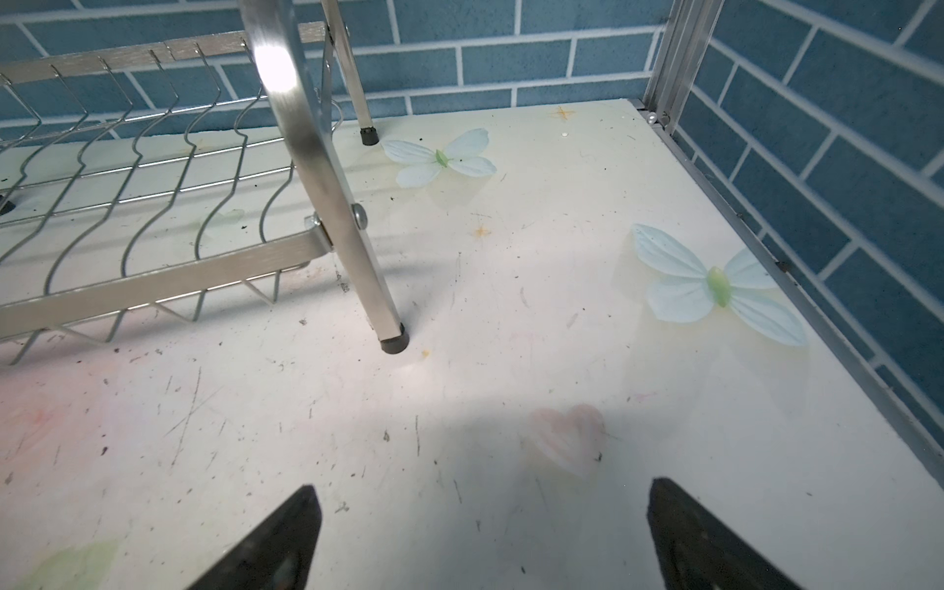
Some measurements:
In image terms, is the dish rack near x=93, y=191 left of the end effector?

Yep

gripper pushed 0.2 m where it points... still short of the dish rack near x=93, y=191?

Yep

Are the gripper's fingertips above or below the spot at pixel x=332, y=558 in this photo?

Above

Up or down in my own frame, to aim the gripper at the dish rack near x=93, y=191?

Up

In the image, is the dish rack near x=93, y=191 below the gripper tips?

Nope

